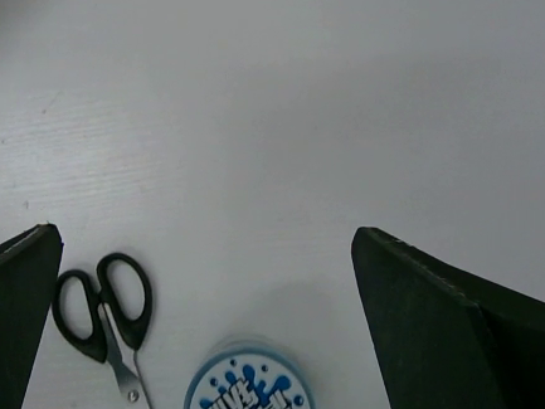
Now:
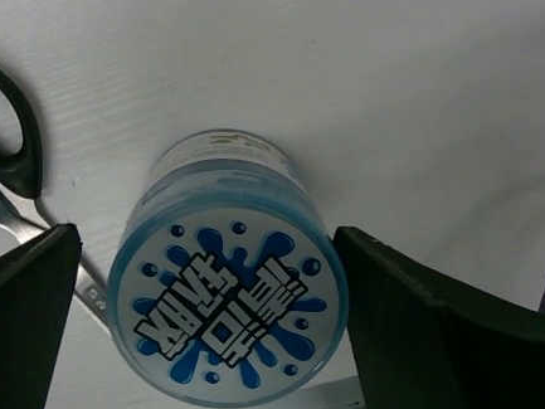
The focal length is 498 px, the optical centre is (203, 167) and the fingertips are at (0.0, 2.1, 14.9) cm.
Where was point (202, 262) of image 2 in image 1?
[242, 384]
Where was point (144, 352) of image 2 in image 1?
out of view
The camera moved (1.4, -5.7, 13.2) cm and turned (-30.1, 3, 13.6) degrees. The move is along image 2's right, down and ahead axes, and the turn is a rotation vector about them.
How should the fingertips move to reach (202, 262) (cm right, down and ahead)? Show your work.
Same point in image 1: (242, 384)
Lens distortion: small
With the camera's turn undone = (242, 384) rotated by (30.1, -3, -13.6) degrees = (230, 101)
Shift in y = 101 − 262 = -161 px
Pixels from centre = 101 − 167 = -66 px
Depth = (focal length × move down − pixels from centre × move ahead) ÷ shift = (498 × (-5.7) − (-66) × 13.2) ÷ (-161) = (-2838.6 − (-871.2)) ÷ (-161) = -1967.4 ÷ (-161) = 12.2 cm
Right of the camera = (x − centre x) × depth ÷ focal length = (202 − 203) × 12.2 ÷ 498 = 0.0 cm
Down from the camera = (y − centre y) × depth ÷ focal length = (262 − 167) × 12.2 ÷ 498 = 2.3 cm
Offset = (right, down, depth) − fingertips = (0.0, 2.3, 12.2) − (0.0, 2.1, 14.9) = (0.0, 0.2, -2.7) cm
Would closing now pinch that exact spot? no
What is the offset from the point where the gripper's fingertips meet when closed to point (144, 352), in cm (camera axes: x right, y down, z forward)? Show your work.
Same point in image 1: out of view, so can't triangulate
Depth by eye ≈ 12.9 cm
Right of the camera = (x − centre x) × depth ÷ focal length = (144 − 203) × 12.9 ÷ 498 = -1.5 cm
Down from the camera = (y − centre y) × depth ÷ focal length = (352 − 167) × 12.9 ÷ 498 = 4.8 cm
Offset = (right, down, depth) − fingertips = (-1.5, 4.8, 12.9) − (0.0, 2.1, 14.9) = (-1.5, 2.7, -2.0) cm
Would closing now pinch that exact spot? maybe
